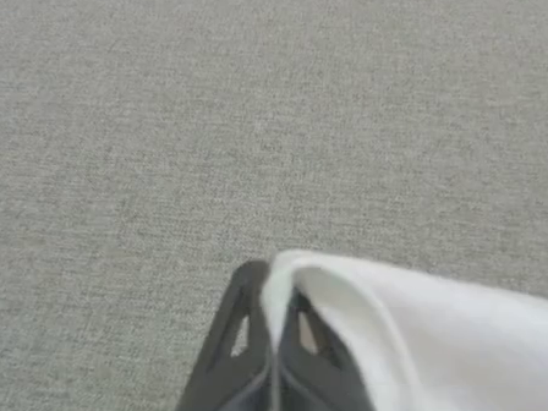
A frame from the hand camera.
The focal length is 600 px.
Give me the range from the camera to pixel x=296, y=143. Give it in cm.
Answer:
20.9 centimeters.
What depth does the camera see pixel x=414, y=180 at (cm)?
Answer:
19.5 centimeters.
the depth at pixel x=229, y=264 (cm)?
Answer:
17.3 centimeters.
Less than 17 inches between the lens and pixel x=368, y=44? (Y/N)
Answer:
Y.
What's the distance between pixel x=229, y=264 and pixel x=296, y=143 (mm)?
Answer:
57 millimeters.
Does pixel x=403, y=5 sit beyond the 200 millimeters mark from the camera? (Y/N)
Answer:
Y.
